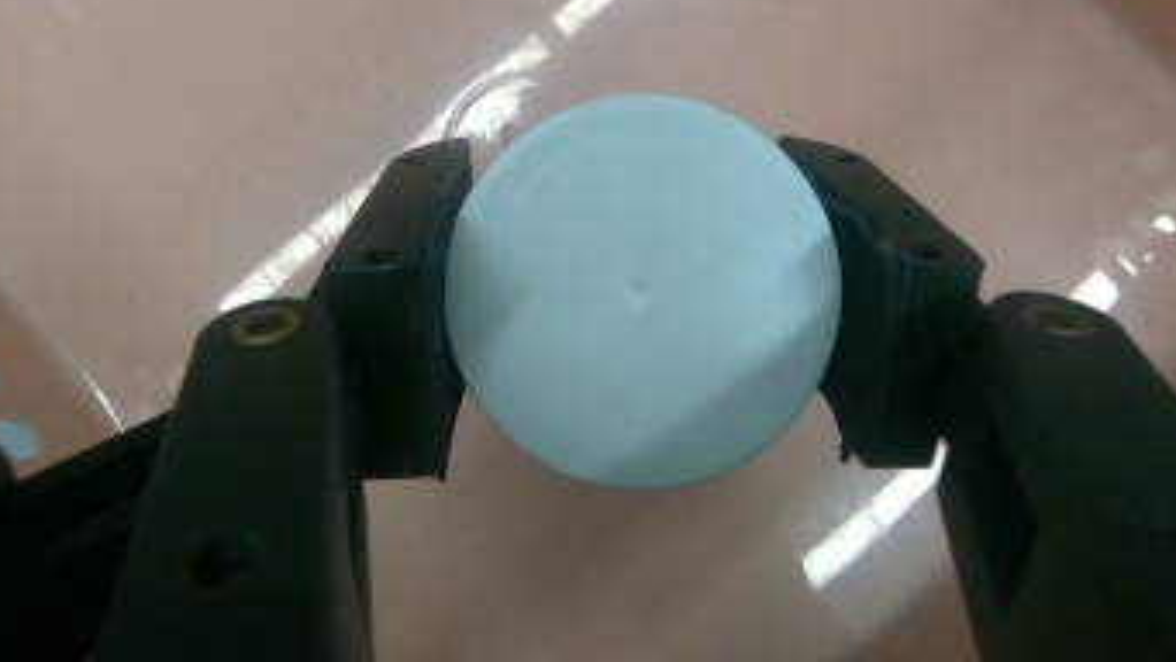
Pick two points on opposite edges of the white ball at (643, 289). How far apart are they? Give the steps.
True span: about 4.7 cm
Endpoints: (643, 98), (643, 487)
Span in the image = 487 - 98 = 389 px
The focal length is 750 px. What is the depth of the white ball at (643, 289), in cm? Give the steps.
Depth = focal length * true span / span in the image = 750 * 4.7 / 389 = 9.1 cm
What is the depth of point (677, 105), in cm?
9.2
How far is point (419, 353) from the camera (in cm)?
8.1
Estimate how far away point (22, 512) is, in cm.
6.2
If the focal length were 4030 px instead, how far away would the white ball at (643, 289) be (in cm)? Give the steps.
Depth = focal length * true span / span in the image = 4030 * 4.7 / 389 = 48.7 cm
